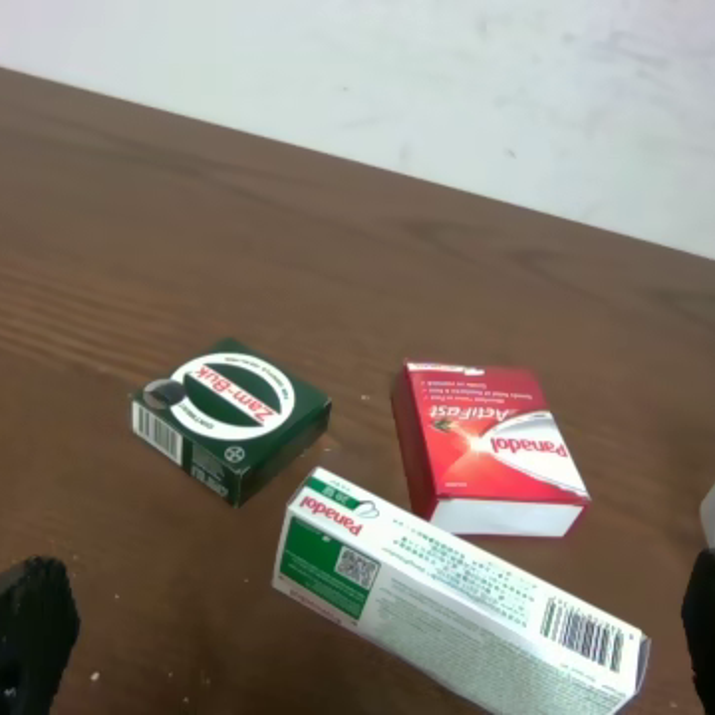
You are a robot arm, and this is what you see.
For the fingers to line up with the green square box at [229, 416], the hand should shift 6 cm left.
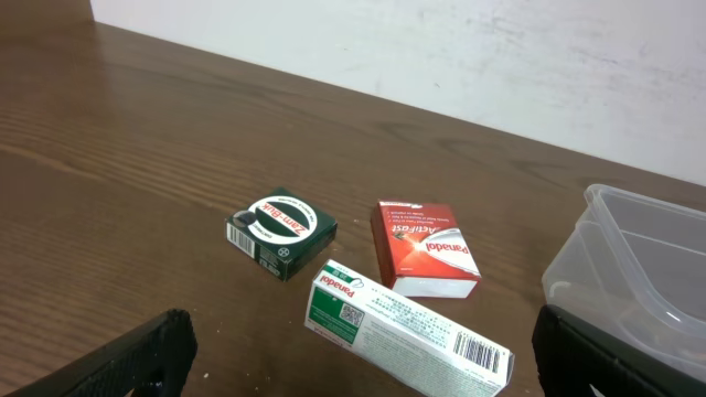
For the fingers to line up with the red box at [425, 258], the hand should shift 5 cm right.
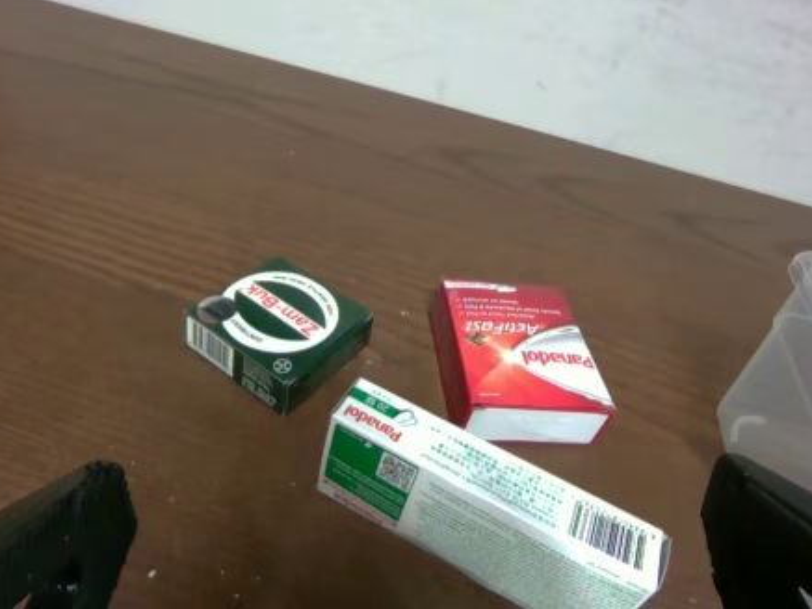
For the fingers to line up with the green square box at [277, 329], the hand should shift 6 cm left.
